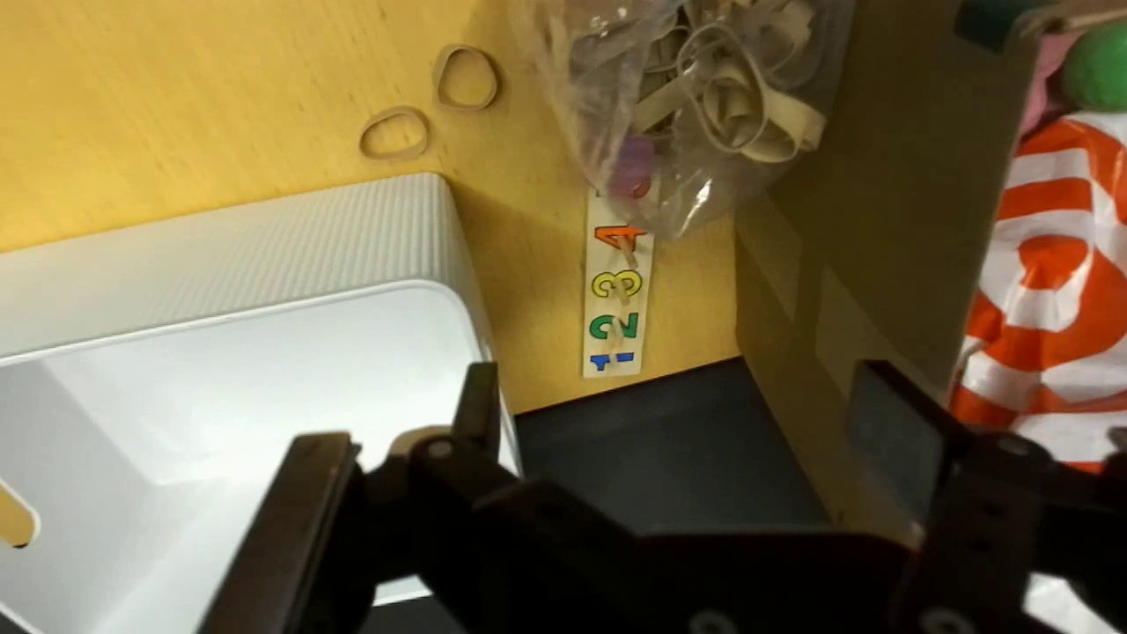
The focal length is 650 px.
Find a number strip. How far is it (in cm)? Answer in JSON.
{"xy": [615, 298], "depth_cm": 54.1}
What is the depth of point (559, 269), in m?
0.524
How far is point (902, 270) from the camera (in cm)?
28.4
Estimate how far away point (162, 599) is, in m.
0.529
